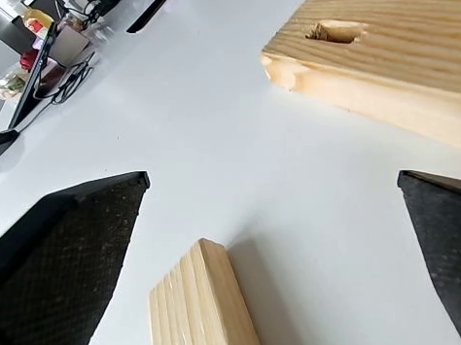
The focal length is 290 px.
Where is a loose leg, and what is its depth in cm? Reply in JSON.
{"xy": [212, 315], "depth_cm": 11.0}
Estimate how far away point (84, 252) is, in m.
0.07
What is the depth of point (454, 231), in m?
0.07
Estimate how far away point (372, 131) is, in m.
0.15
